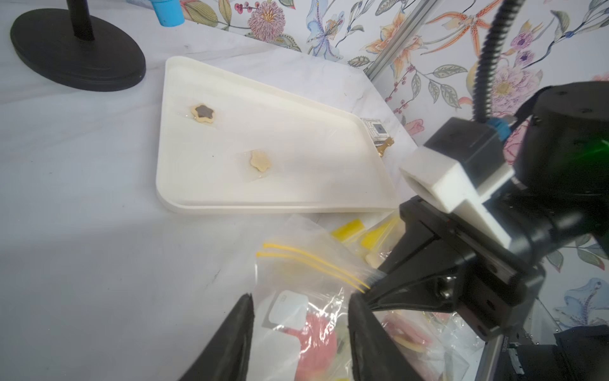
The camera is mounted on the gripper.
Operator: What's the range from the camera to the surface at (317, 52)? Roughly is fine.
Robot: 627 mm
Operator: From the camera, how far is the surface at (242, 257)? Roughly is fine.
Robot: 231 mm
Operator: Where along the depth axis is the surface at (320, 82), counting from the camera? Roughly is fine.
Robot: 539 mm
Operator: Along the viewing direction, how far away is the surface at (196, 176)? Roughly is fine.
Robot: 245 mm
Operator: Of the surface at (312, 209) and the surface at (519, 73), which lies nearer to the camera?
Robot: the surface at (312, 209)
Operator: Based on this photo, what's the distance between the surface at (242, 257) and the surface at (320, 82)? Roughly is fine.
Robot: 456 mm
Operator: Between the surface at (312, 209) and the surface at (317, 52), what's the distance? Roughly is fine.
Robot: 517 mm
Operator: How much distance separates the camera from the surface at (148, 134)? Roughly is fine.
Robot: 245 mm
